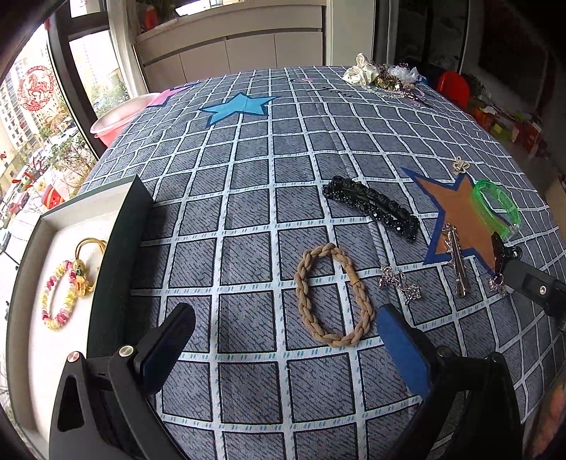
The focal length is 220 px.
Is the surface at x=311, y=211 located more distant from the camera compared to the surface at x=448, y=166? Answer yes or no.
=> no
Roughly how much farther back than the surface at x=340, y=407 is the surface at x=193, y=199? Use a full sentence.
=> From the camera, the surface at x=193, y=199 is more distant than the surface at x=340, y=407 by 3.4 inches.
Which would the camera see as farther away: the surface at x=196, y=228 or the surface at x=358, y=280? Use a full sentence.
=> In terms of distance to the camera, between the surface at x=196, y=228 and the surface at x=358, y=280 the larger belongs to the surface at x=196, y=228.
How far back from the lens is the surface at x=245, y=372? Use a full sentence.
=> The distance from the camera to the surface at x=245, y=372 is 4.1 inches.
